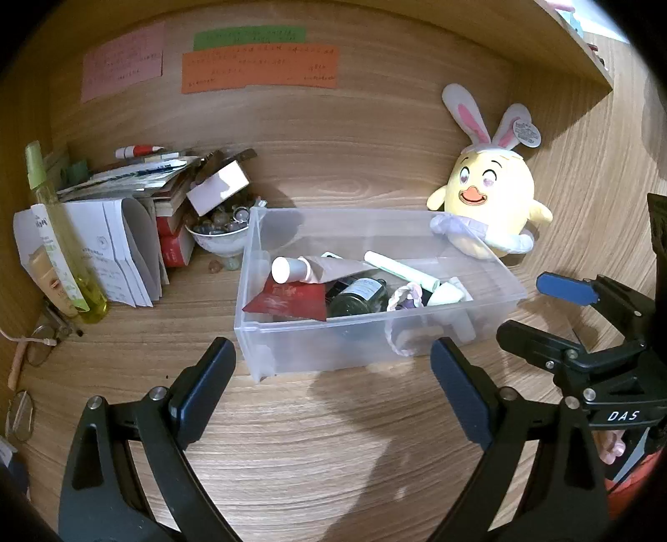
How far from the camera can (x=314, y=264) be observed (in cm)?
23.4

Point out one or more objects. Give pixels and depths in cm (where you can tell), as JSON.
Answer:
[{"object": "pink tube", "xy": [321, 267], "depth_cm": 24.4}, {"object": "red packet", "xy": [288, 302], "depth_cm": 18.4}, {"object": "dark bottle", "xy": [358, 296], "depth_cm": 20.5}, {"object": "clear plastic bin", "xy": [377, 333]}, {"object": "wooden desk", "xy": [333, 450], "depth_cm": 15.5}, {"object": "yellow plush chick", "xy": [487, 200], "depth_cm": 29.6}]

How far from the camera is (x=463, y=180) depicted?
32.8cm

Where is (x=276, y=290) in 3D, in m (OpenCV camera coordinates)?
(-0.049, 0.018, 0.216)

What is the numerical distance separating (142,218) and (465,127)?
1.499 feet

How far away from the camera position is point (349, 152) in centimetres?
34.9

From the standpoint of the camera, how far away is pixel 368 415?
0.590 ft

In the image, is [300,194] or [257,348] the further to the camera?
[300,194]

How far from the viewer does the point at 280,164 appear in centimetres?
33.7

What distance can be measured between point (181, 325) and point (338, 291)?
0.17 metres

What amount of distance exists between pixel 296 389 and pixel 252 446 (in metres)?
0.06

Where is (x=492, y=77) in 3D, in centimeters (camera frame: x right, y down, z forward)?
(27.6, -33.2, 28.3)

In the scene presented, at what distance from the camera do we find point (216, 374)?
87 millimetres

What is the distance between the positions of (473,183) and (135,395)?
18.52 inches

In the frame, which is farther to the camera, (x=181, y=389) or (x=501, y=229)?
(x=501, y=229)

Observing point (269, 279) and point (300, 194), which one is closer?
point (269, 279)

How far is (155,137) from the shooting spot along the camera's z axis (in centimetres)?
25.6

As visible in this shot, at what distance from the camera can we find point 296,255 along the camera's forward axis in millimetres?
313
